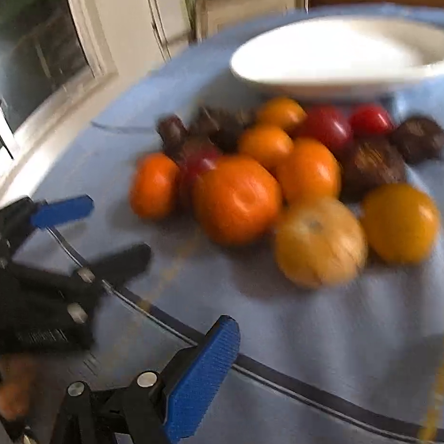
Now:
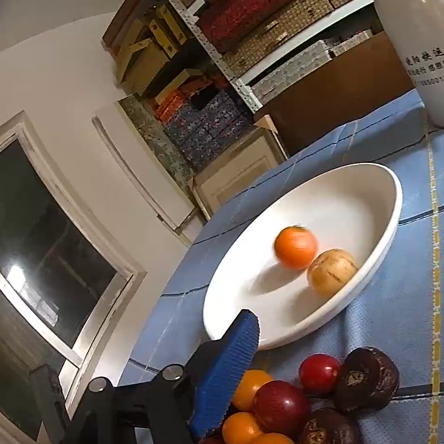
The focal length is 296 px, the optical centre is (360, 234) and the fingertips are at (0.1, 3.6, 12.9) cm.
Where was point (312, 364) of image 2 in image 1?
[365, 114]
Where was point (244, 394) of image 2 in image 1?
[277, 115]
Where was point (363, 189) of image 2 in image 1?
[416, 41]
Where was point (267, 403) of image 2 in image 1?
[310, 124]
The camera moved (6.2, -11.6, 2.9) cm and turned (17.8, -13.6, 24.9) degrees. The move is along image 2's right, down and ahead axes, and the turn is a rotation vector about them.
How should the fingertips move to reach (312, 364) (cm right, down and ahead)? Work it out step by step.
Same point in image 1: (365, 114)
Lens distortion: too large to triangulate
Depth ~ 18.1 cm
Right of the camera ~ -3.2 cm
Down from the camera ~ 8.6 cm
From the fingertips = (right, down, depth) - fingertips = (-3.2, 8.6, 18.1) - (0.1, 3.6, 12.9) = (-3.3, 5.0, 5.2) cm
Between the fingers? no
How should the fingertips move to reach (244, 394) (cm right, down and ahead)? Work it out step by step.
Same point in image 1: (277, 115)
Lens distortion: too large to triangulate
Depth ~ 18.2 cm
Right of the camera ~ -8.5 cm
Down from the camera ~ 11.8 cm
From the fingertips = (right, down, depth) - fingertips = (-8.5, 11.8, 18.2) - (0.1, 3.6, 12.9) = (-8.6, 8.2, 5.3) cm
Between the fingers? no
